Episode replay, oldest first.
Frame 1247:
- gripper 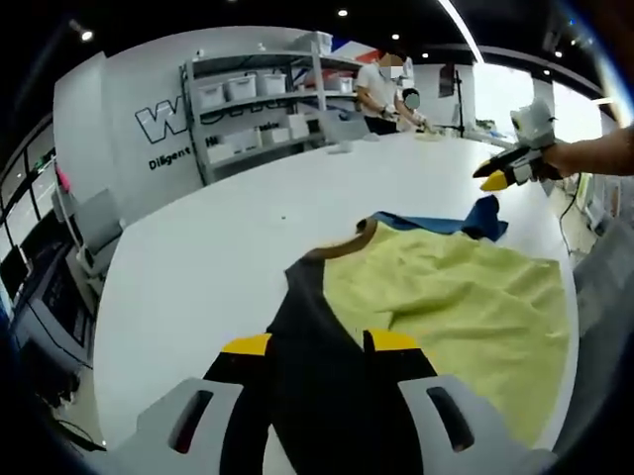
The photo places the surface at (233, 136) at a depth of 1893 mm.
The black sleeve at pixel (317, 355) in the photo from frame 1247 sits 175 mm from the camera.
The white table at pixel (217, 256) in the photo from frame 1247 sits 349 mm from the camera.
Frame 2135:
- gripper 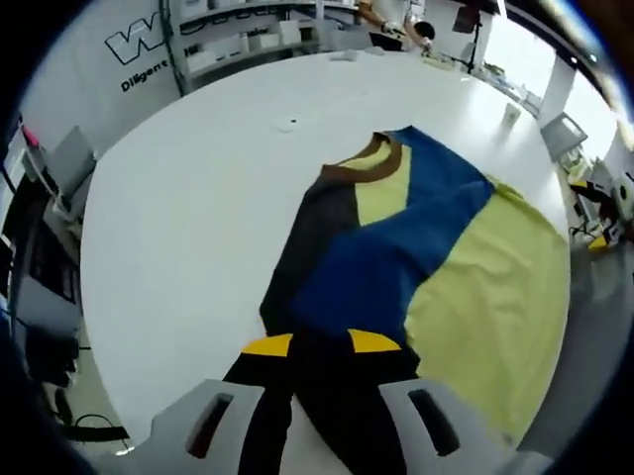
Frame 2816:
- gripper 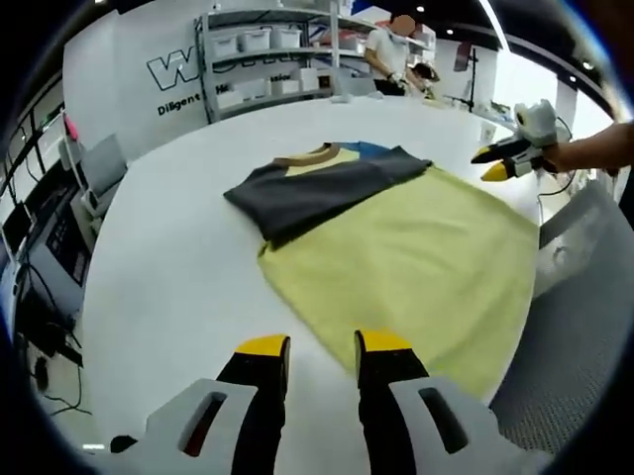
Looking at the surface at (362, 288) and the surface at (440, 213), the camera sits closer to the surface at (362, 288).
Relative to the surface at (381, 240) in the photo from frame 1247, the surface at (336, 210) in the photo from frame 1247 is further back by 120 mm.
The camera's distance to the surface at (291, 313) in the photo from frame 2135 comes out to 164 mm.
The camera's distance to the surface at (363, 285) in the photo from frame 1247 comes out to 249 mm.
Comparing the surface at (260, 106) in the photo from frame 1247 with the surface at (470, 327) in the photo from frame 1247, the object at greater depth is the surface at (260, 106) in the photo from frame 1247.
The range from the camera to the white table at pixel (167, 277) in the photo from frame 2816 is 189 mm.
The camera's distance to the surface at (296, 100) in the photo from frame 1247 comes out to 2575 mm.
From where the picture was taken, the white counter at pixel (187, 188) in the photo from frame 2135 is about 254 mm away.
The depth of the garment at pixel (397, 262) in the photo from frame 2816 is 194 mm.
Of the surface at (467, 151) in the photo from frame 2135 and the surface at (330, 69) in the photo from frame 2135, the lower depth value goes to the surface at (467, 151) in the photo from frame 2135.
